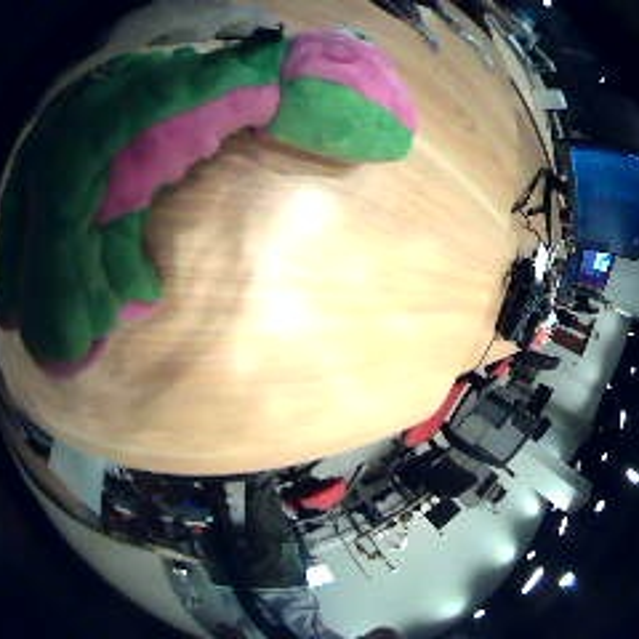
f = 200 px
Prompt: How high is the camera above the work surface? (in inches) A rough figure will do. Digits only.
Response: 4

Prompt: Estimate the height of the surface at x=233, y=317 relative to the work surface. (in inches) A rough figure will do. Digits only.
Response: 0

